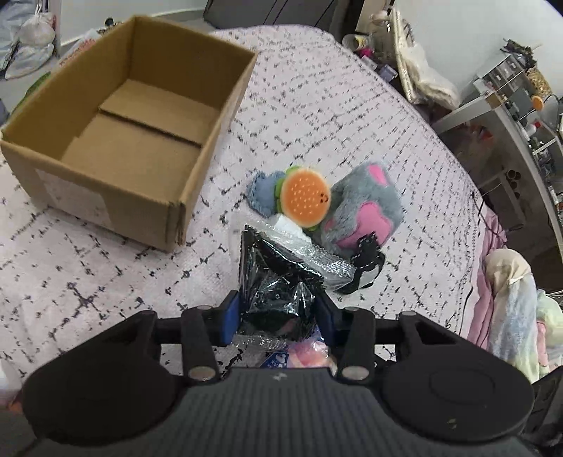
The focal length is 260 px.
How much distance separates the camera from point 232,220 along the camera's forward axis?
24.3 centimetres

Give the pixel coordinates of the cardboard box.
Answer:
(218, 116)

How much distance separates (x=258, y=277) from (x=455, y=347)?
0.342 ft

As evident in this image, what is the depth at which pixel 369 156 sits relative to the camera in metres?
0.36

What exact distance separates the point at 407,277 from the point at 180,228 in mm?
264

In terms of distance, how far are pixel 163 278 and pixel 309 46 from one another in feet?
1.80

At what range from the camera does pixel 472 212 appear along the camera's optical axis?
19.51 inches

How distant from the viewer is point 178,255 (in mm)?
210

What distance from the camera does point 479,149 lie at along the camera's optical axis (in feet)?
2.38

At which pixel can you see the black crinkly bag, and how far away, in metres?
[278, 292], 0.139 metres

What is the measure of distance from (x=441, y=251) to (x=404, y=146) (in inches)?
8.64

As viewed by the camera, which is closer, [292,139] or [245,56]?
[245,56]

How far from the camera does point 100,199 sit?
128mm

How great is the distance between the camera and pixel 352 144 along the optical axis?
0.36m

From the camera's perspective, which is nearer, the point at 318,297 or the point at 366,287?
the point at 318,297

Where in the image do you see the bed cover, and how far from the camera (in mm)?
(317, 105), 359 mm

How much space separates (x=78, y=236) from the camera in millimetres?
174

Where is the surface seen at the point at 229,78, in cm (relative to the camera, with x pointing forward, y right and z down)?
(23.8, -5.2, -16.5)

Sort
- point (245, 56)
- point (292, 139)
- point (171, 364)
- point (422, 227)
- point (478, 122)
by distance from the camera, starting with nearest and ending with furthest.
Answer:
point (171, 364), point (245, 56), point (292, 139), point (422, 227), point (478, 122)

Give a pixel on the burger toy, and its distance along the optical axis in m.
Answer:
(305, 202), 0.236 m

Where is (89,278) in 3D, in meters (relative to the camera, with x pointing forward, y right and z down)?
(0.168, -0.152, 0.035)
